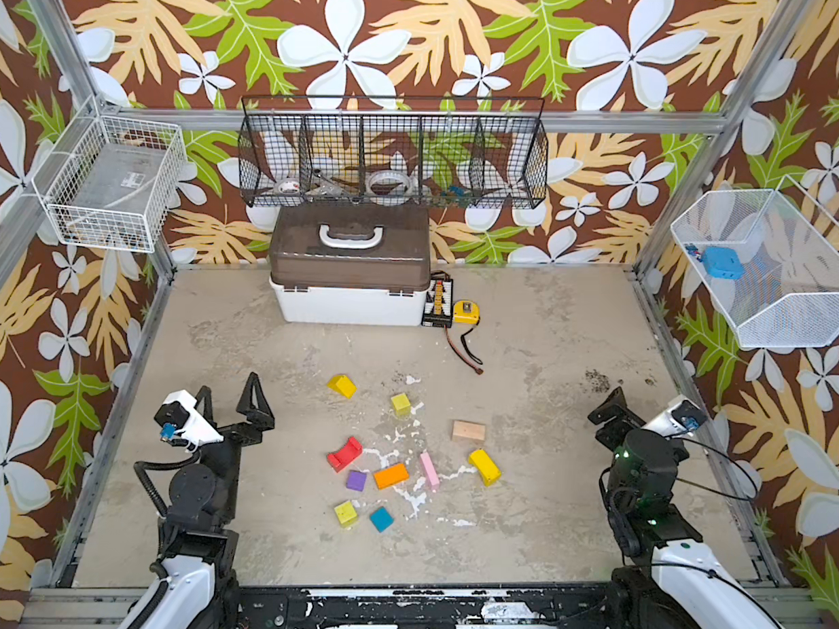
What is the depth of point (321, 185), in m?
0.978
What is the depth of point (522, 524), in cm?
85.3
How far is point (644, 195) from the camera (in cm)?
111.7
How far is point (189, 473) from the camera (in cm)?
61.8
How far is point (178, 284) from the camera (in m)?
1.201
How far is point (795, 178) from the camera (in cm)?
80.2
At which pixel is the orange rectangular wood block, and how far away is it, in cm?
(387, 477), 89.6 cm
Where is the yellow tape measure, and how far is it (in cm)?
(468, 312), 111.0 cm
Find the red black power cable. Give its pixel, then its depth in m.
(473, 358), 1.056 m
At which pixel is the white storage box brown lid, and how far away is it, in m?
(333, 262), 0.955 m
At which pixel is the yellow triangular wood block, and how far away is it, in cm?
(340, 382), 100.4 cm
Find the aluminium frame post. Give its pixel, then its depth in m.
(748, 100), 0.905 m
